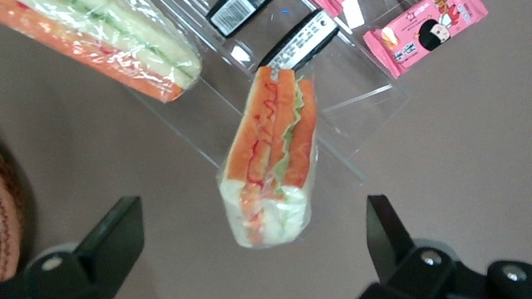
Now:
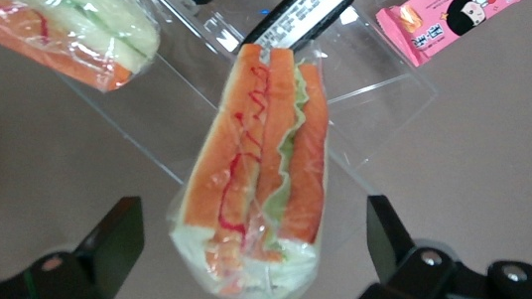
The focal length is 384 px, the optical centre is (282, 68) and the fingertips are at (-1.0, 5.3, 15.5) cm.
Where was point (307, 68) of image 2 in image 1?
[304, 83]
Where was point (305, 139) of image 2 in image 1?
[300, 131]
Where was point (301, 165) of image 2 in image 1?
[297, 147]
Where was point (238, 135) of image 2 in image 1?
[257, 129]
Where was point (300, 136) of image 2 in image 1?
[297, 129]
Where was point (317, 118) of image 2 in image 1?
[308, 117]
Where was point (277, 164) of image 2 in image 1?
[281, 146]
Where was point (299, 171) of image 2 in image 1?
[295, 150]
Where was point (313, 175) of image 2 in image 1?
[304, 152]
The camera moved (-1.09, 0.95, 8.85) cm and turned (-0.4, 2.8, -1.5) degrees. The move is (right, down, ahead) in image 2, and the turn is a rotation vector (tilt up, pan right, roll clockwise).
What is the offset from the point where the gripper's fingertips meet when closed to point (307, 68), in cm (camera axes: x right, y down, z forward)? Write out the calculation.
Match in image 1: (304, 83)
Lens distortion: small
Without the rotation = (304, 83) rotated by (0.4, -2.8, 1.5) degrees = (285, 81)
Disparity in x = 285 - 307 = -22 px
Pixels from centre = 285 - 282 = 3 px
Depth = (focal length × move right - pixels from centre × move ahead) / disparity = (384 × (-1.09) - 3 × 8.85) / (-22) = (-418.56 - 26.55) / (-22) = -445.11 / (-22) = 20.2 cm
Right of the camera = (x - centre x) × depth / focal length = (307 - 282) × 20.2 / 384 = 1.3 cm
Down from the camera = (y - centre y) × depth / focal length = (68 - 68) × 20.2 / 384 = 0.0 cm
Offset = (right, down, depth) - fingertips = (1.3, 0.0, 20.2) - (-1.0, 5.3, 15.5) = (2.3, -5.3, 4.7) cm
If I closed now, would that point be between the fingertips? no
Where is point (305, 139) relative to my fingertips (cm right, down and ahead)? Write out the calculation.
Match in image 1: (300, 131)
Lens distortion: small
Without the rotation = (300, 131) rotated by (0.4, -2.8, 1.5) degrees = (280, 128)
Disparity in x = 280 - 305 = -25 px
Pixels from centre = 280 - 282 = -2 px
Depth = (focal length × move right - pixels from centre × move ahead) / disparity = (384 × (-1.09) - (-2) × 8.85) / (-25) = (-418.56 - (-17.7)) / (-25) = -400.86 / (-25) = 16.0 cm
Right of the camera = (x - centre x) × depth / focal length = (305 - 282) × 16.0 / 384 = 1.0 cm
Down from the camera = (y - centre y) × depth / focal length = (139 - 68) × 16.0 / 384 = 3.0 cm
Offset = (right, down, depth) - fingertips = (1.0, 3.0, 16.0) - (-1.0, 5.3, 15.5) = (2.0, -2.3, 0.5) cm
If I closed now, would that point be between the fingertips? no
